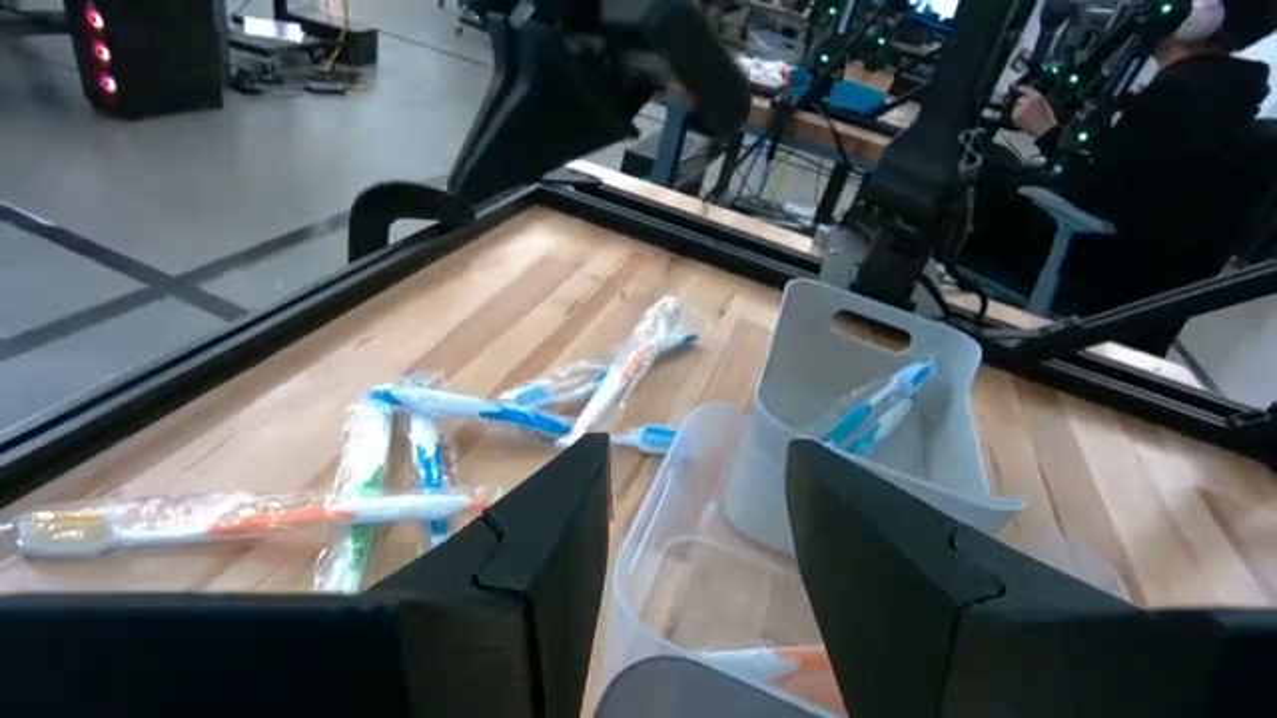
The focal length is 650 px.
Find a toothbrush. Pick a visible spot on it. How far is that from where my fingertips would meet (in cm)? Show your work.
Where the fingertips would meet: at (702, 477), depth ~ 11.0 cm
Toothbrush: at (431, 401), depth ~ 38.2 cm
Forward = object depth - fingertip depth = 38.2 - 11.0 = 27.2 cm
Right of the fingertips ~ -13.5 cm
Down from the fingertips ~ 0.3 cm
Total distance = sqrt(forward**2 + right**2 + down**2) = sqrt(27.2**2 + (-13.5)**2 + 0.3**2) = 30.4 cm
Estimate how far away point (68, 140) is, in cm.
263.3
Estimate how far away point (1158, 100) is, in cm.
166.1
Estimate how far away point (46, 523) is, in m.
0.27
